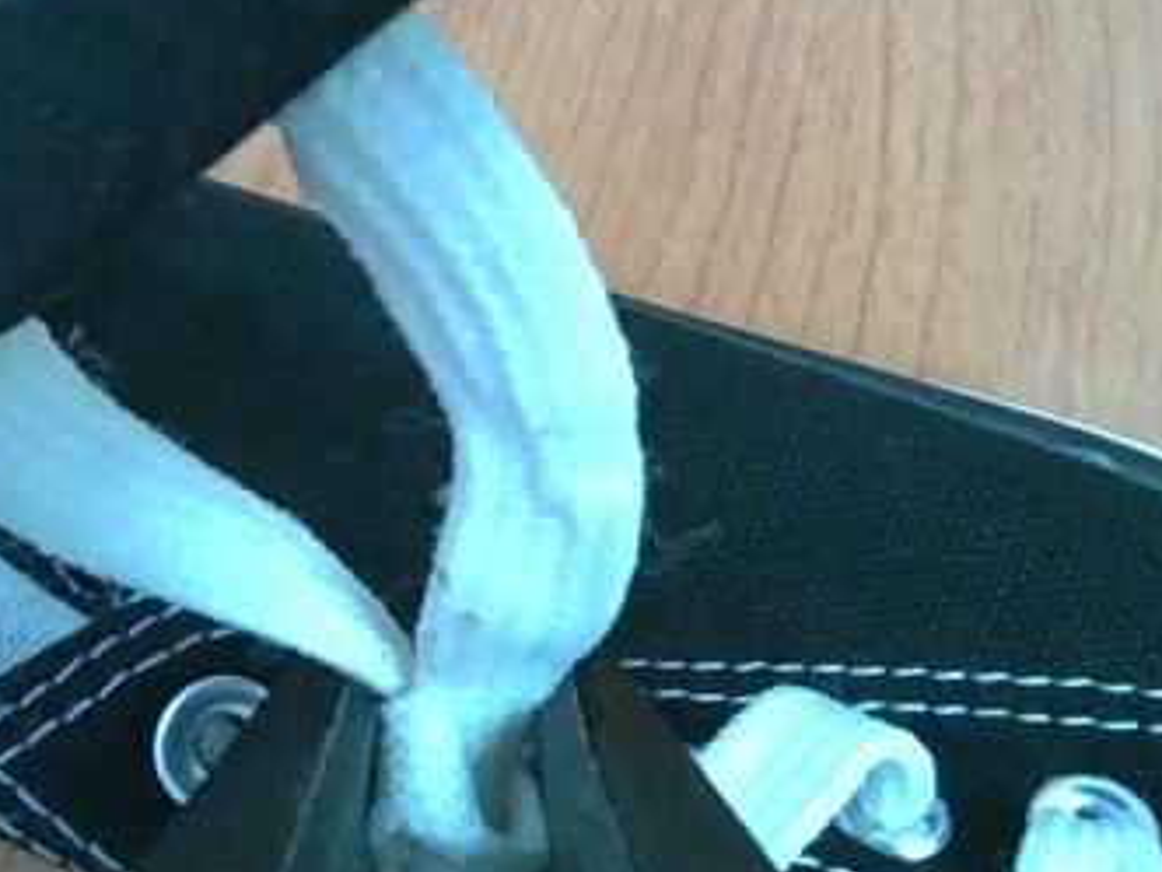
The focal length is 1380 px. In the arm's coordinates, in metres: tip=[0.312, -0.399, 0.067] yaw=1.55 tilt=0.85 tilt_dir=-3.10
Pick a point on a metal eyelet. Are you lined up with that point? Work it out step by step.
Metal eyelet: pixel (204, 709)
Spot straight below the gripper: (462, 739)
Gap right in the image ≈ -0.019 m
Gap up in the image ≈ 0.002 m
Image right, in the arm's axes = (cos(yaw), sin(yaw)) = (cos(1.55), sin(1.55)) = (0.021, 1.000)
Image up, in the arm's axes = (-sin(yaw), cos(yaw)) = (-1.000, 0.021)
Move = gap right × image right + gap up × image up = -0.019 × (0.021, 1.000) + 0.002 × (-1.000, 0.021) = (-0.002, -0.019) m
Target = tip + move = (0.312, -0.399) + (-0.002, -0.019) = (0.310, -0.418) m
Distance to move = √((-0.002)² + (-0.019)²) = 0.019 m
Lined up (within 0.02 m)? 0.019 < 0.02, so yes
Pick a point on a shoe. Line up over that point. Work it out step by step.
Shoe: pixel (1153, 660)
Spot straight below the gripper: (462, 739)
Gap right in the image ≈ 0.056 m
Gap up in the image ≈ 0.007 m
Image right, in the arm's axes = (cos(yaw), sin(yaw)) = (cos(1.55), sin(1.55)) = (0.021, 1.000)
Image up, in the arm's axes = (-sin(yaw), cos(yaw)) = (-1.000, 0.021)
Move = gap right × image right + gap up × image up = 0.056 × (0.021, 1.000) + 0.007 × (-1.000, 0.021) = (-0.006, 0.056) m
Target = tip + move = (0.312, -0.399) + (-0.006, 0.056) = (0.306, -0.343) m
Distance to move = √((-0.006)² + 0.056²) = 0.056 m
Lined up already (within 0.02 m)? 0.056 ≥ 0.02, so no
